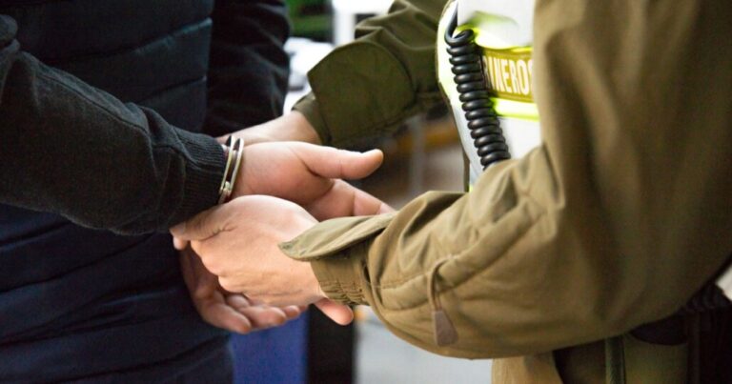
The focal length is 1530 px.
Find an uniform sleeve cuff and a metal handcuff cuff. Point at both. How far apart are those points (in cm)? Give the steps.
Uniform sleeve cuff: pixel (342, 276), depth ≈ 142.8 cm
Metal handcuff cuff: pixel (231, 167), depth ≈ 167.9 cm
Difference in the image plane ≈ 16.5 cm
Depth difference = 167.9 - 142.8 = 25.1 cm
Distance = √(difference in the image plane² + depth difference²) = √(16.5² + 25.1²) = 30.0 cm
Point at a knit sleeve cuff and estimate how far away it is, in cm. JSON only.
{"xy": [199, 174], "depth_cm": 162.0}
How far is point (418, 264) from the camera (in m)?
1.324
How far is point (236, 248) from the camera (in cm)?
163.8
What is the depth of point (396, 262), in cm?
135.2
